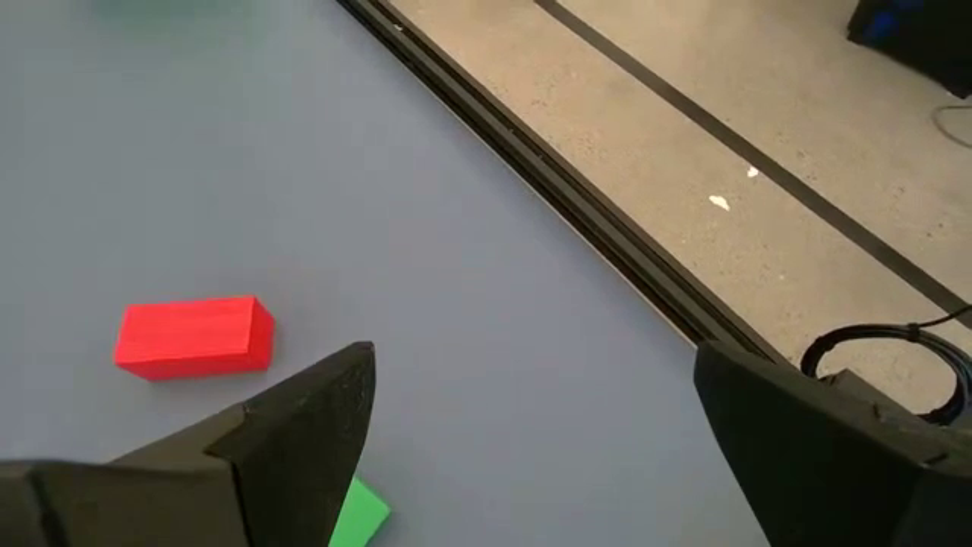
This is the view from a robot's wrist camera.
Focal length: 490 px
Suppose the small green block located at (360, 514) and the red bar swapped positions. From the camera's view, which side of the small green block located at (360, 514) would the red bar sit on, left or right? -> right
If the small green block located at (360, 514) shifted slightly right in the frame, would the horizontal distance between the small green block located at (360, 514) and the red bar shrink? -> no
